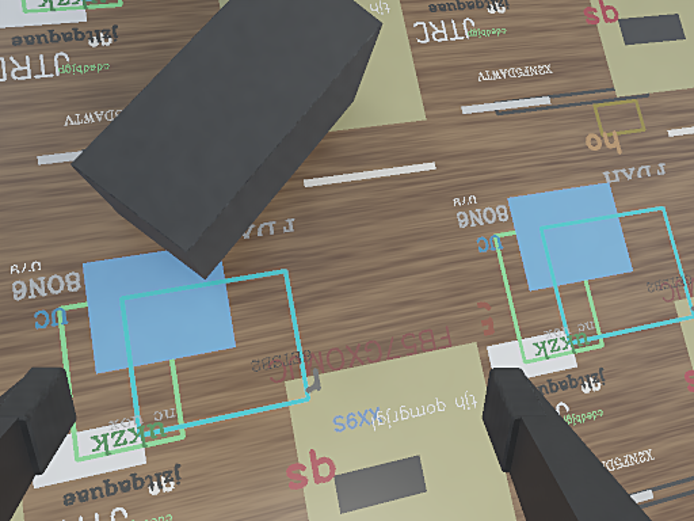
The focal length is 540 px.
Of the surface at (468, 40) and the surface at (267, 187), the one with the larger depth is the surface at (468, 40).
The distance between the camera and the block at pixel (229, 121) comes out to 206 mm.
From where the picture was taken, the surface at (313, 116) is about 228 mm away.
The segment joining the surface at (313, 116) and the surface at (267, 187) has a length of 40 mm.
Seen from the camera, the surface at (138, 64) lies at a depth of 278 mm.
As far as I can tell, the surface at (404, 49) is 304 mm from the camera.
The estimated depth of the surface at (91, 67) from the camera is 274 mm.
